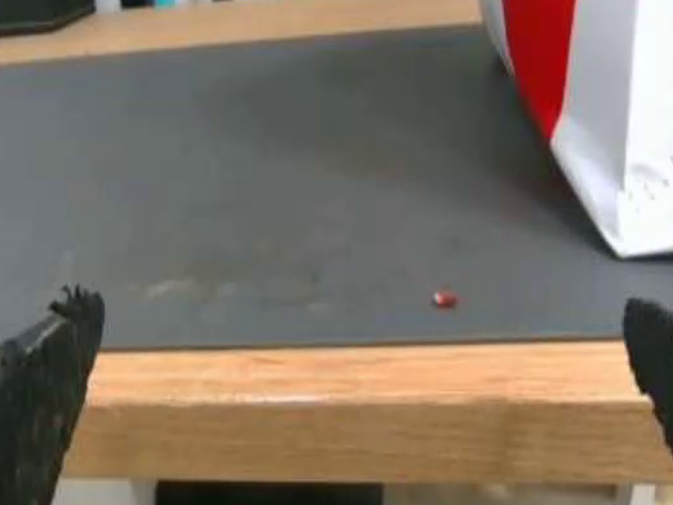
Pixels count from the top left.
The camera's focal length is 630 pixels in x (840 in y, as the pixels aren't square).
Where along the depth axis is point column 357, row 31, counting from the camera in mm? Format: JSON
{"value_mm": 567}
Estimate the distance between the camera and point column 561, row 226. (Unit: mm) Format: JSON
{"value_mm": 254}
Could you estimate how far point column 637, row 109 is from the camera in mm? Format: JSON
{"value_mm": 220}
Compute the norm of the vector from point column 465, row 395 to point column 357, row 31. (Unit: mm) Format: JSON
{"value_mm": 417}
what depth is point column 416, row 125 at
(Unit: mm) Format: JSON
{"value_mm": 357}
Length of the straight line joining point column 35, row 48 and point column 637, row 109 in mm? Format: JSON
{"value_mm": 608}
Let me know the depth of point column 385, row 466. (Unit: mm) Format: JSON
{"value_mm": 200}
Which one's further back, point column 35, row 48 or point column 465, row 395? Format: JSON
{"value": "point column 35, row 48"}
